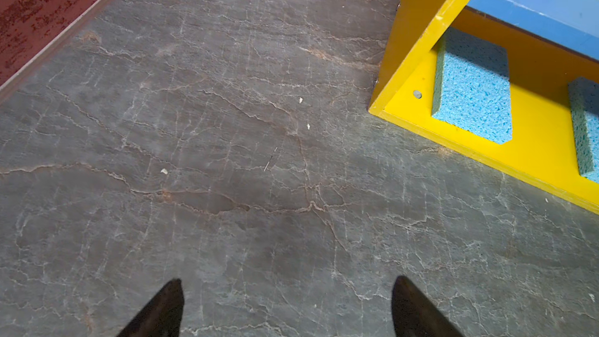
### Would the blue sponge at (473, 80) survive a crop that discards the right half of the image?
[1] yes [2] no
[2]

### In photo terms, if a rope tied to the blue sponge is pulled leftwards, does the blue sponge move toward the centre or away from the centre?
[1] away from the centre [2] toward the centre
[2]

